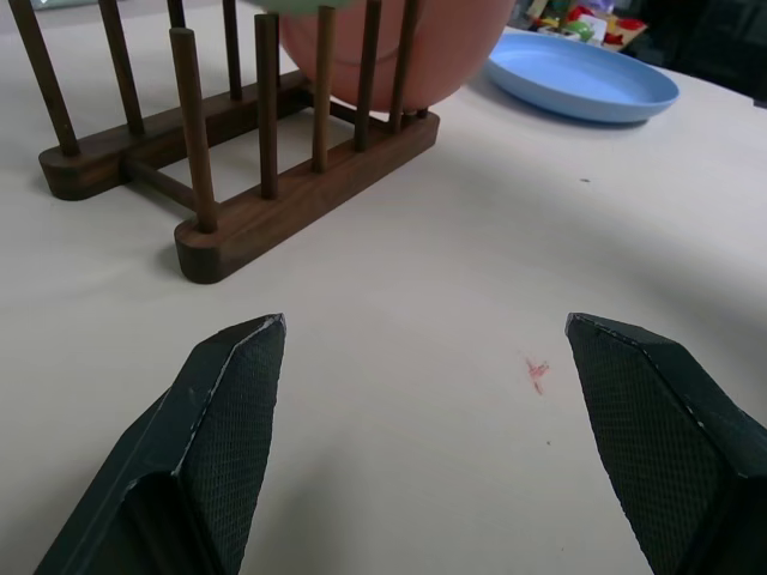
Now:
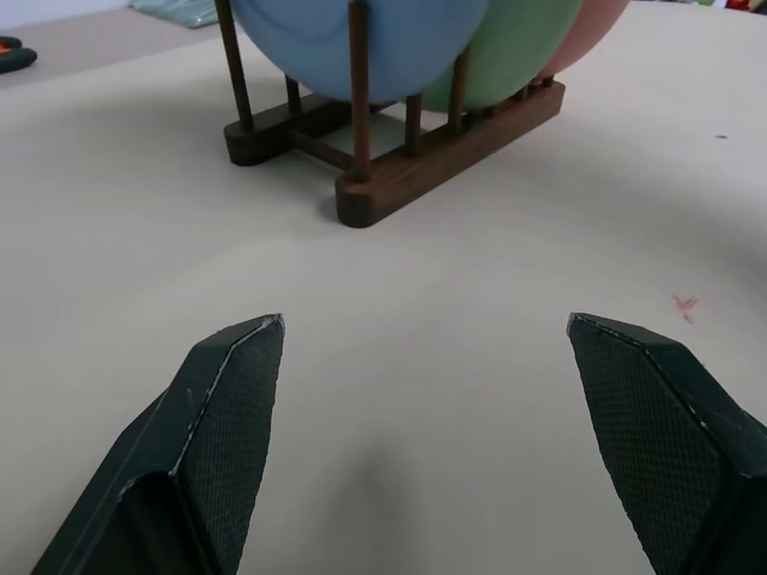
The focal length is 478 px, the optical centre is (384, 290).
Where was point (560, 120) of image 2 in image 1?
[433, 153]
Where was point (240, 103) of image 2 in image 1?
[58, 125]
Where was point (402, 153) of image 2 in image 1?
[257, 195]
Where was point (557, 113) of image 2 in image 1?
[431, 146]
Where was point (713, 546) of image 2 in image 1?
on the gripper
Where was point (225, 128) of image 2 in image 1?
[41, 155]
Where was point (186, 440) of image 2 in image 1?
on the gripper
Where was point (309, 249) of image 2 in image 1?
[141, 313]
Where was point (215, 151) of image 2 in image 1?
[30, 180]
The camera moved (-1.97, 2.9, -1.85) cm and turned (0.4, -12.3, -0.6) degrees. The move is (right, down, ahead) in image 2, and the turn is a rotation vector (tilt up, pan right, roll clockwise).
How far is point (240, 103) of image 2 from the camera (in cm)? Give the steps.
Match in image 1: (58, 125)
Lens distortion: small
Corrected for the turn = (58, 125) rotated by (-0.4, 12.3, 0.6) degrees = (193, 144)
Parallax in x = 193 - 240 = -47 px
Pixels from centre = 193 - 384 = -191 px
Depth = (focal length × move right - pixels from centre × move ahead) / parallax = (478 × (-1.97) - (-191) × (-1.85)) / (-47) = (-941.66 - 353.35) / (-47) = -1295.01 / (-47) = 27.6 cm
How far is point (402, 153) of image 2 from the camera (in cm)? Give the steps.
Match in image 1: (257, 195)
Lens distortion: small
Corrected for the turn = (257, 195) rotated by (-0.4, 12.3, 0.6) degrees = (364, 201)
Parallax in y = 201 - 153 = 48 px
Pixels from centre = 201 - 290 = -89 px
Depth = (focal length × move down - pixels from centre × move ahead) / parallax = (478 × 2.9 - (-89) × (-1.85)) / 48 = (1386.2 - 164.65) / 48 = 1221.55 / 48 = 25.4 cm
